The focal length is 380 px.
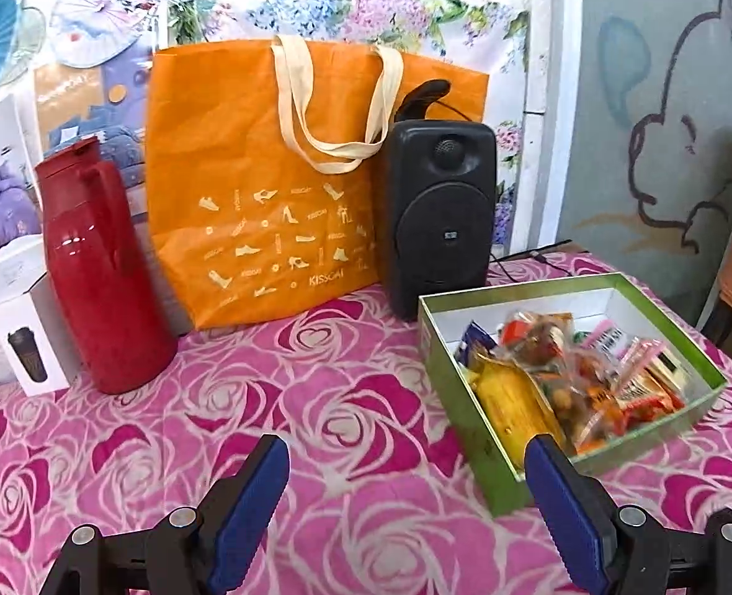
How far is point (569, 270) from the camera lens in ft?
1.78

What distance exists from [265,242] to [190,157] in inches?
5.19

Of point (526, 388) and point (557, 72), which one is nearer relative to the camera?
point (526, 388)

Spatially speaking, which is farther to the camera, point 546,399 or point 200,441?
point 200,441

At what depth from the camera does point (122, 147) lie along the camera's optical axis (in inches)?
14.88

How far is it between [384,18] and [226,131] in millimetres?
236

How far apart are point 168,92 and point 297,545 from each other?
1.283ft

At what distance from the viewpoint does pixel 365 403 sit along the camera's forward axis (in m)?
0.35

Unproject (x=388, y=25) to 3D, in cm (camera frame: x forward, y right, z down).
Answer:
(38.6, 1.6, -33.8)

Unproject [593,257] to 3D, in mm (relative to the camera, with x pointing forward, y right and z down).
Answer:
(582, 393, -79)

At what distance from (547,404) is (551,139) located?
0.44 m

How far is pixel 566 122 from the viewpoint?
1.584 ft

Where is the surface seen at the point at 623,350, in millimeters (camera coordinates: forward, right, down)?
(271, 219, 41)

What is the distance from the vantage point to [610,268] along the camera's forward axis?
1.808 ft

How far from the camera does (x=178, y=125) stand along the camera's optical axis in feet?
1.00

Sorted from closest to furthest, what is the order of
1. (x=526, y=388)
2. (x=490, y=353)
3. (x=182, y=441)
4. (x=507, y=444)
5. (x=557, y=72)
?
(x=507, y=444) → (x=526, y=388) → (x=490, y=353) → (x=182, y=441) → (x=557, y=72)

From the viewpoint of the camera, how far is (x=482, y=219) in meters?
0.40

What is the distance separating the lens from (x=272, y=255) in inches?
16.90

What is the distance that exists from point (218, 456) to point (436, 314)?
25.7 centimetres

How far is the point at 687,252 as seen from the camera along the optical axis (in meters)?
0.75

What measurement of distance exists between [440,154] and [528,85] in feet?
0.84

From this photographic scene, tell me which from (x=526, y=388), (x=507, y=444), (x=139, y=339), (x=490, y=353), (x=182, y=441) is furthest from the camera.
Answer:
(x=139, y=339)

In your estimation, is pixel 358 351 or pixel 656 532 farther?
pixel 358 351
